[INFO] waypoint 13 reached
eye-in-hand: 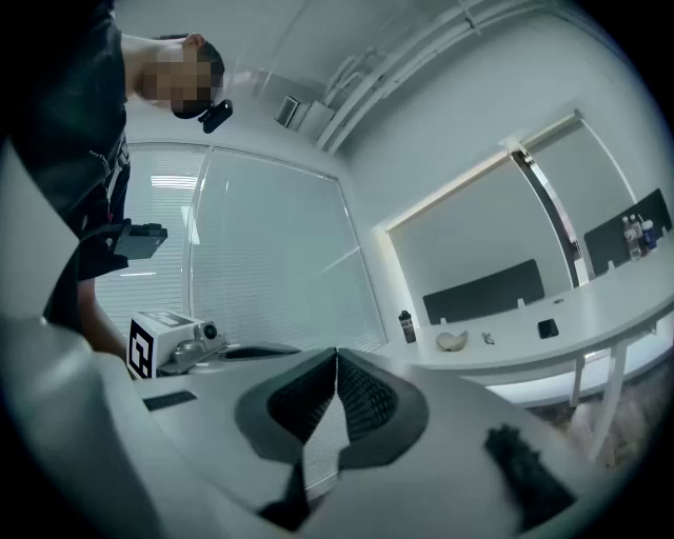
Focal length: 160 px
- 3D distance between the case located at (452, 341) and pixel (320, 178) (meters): 1.612
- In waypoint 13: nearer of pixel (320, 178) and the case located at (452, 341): case located at (452, 341)
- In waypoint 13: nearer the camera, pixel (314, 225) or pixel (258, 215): pixel (258, 215)
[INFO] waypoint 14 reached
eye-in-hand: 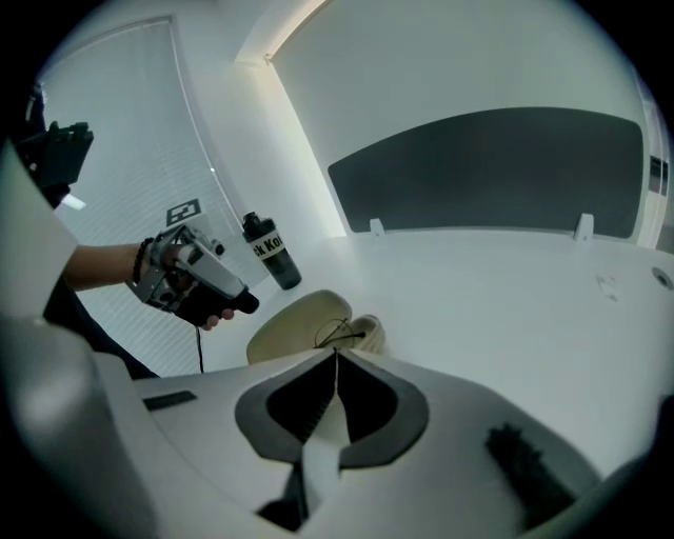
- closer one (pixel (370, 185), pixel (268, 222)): pixel (268, 222)
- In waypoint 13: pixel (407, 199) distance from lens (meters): 1.254
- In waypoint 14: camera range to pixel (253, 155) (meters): 0.497
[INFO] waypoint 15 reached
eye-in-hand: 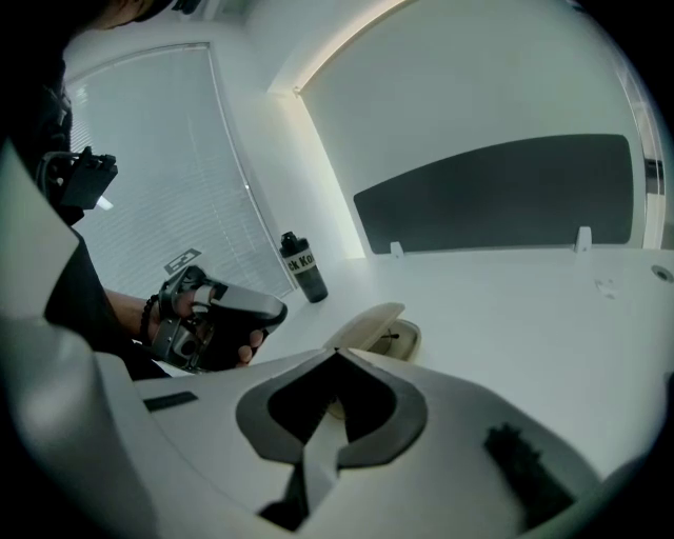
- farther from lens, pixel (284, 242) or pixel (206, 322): pixel (284, 242)
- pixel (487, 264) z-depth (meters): 0.282
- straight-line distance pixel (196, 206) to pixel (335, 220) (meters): 0.612
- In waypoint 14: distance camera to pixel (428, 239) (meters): 0.350
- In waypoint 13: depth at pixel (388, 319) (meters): 1.206
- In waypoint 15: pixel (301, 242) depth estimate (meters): 0.411
